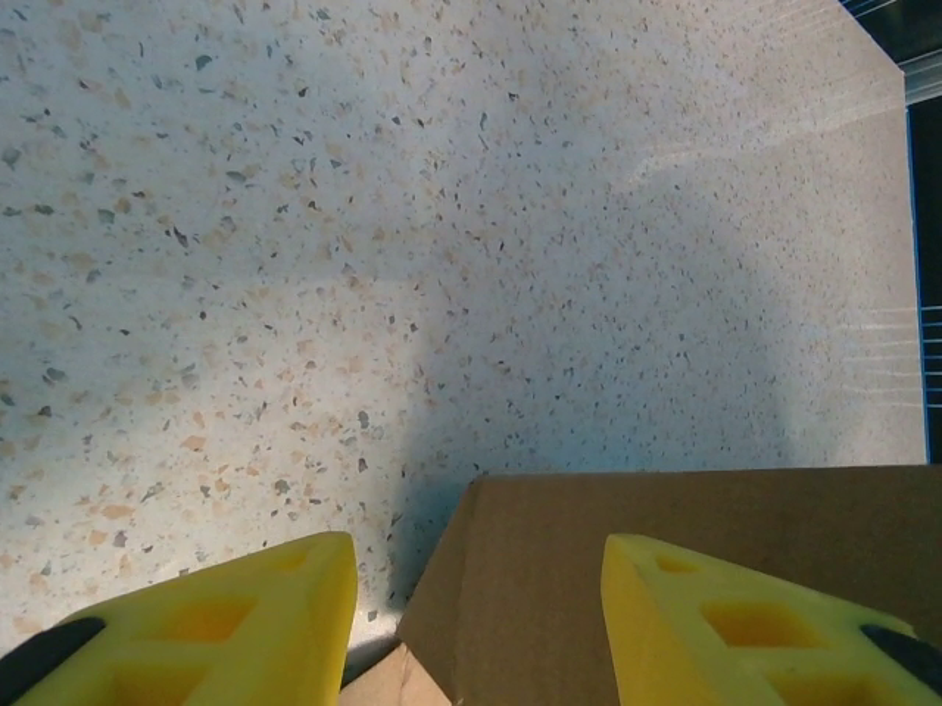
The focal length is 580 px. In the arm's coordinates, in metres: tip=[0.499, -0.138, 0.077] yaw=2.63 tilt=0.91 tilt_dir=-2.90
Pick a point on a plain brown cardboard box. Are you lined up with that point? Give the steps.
Plain brown cardboard box: at (502, 624)
Spot straight below the gripper: (303, 511)
Error right in the picture ~ 0.032 m
Error up in the picture ~ -0.024 m
Picture right, in the arm's axes = (cos(yaw), sin(yaw)) = (cos(2.63), sin(2.63)) = (-0.872, 0.490)
Picture up, in the arm's axes = (-sin(yaw), cos(yaw)) = (-0.490, -0.872)
Move = error right * picture right + error up * picture up = 0.032 * (-0.872, 0.490) + (-0.024) * (-0.490, -0.872) = (-0.016, 0.037) m
Target = tip + move = (0.499, -0.138) + (-0.016, 0.037) = (0.483, -0.101) m
Length of the move = sqrt((-0.016)**2 + 0.037**2) = 0.040 m
Lined up (within 0.02 m)? 0.040 >= 0.02, so no
